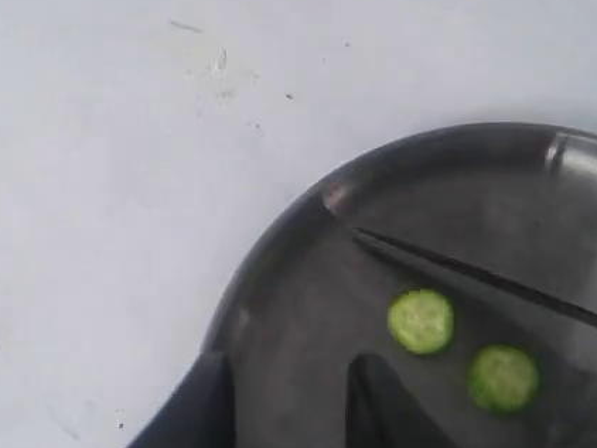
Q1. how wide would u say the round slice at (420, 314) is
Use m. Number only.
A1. 0.024

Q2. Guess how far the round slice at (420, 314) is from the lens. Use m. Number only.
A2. 0.261

